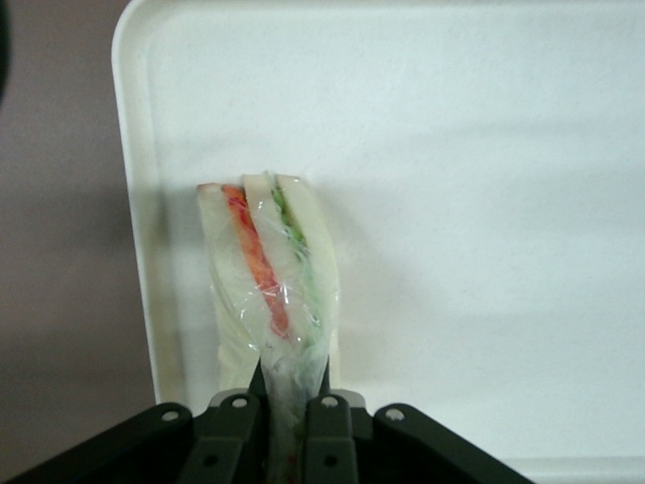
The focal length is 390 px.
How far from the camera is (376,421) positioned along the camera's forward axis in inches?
4.26

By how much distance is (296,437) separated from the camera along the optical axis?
12.0cm

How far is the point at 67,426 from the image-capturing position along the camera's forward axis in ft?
0.722

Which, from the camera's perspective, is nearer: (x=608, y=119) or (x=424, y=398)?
(x=608, y=119)

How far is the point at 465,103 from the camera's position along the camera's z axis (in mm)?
183

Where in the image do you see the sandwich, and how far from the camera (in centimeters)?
(267, 271), 14.8 centimeters

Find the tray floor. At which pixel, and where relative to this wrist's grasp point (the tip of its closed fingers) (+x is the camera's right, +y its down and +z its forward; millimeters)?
[485, 151], offset (89, -98, 24)

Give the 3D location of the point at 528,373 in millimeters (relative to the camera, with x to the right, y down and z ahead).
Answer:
(111, 69, 213)

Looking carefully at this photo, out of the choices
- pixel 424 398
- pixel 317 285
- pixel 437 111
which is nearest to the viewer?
pixel 317 285

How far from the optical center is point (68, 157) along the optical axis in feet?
0.619

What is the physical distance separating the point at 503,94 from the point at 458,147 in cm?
3.1

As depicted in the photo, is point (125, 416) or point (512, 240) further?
point (125, 416)

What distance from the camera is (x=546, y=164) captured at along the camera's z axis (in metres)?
0.189

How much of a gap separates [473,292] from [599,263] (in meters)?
0.066

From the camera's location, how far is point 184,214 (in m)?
0.193

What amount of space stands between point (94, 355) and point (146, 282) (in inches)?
2.27

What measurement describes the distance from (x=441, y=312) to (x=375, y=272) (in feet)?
0.136

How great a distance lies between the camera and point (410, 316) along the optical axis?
20.5cm

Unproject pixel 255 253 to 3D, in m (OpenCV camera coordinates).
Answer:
(-0.027, 0.002, 0.153)
